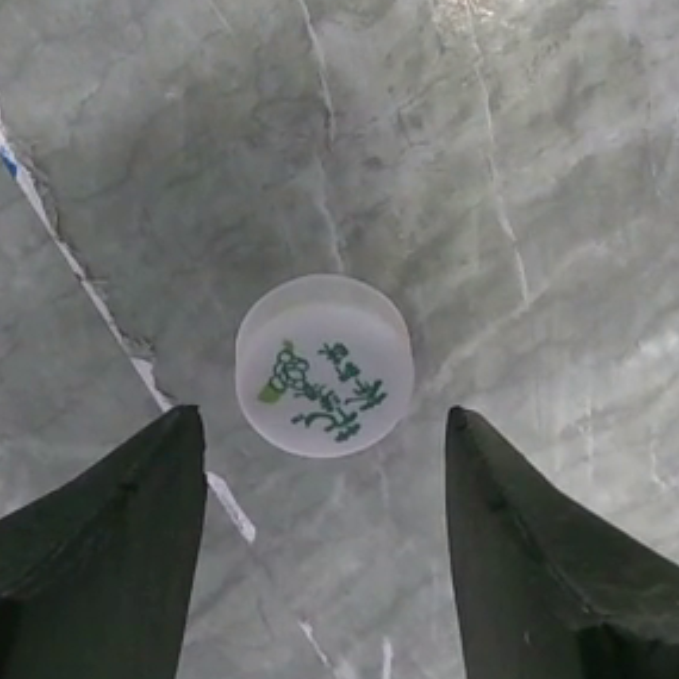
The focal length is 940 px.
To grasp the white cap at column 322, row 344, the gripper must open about 0.03 m.
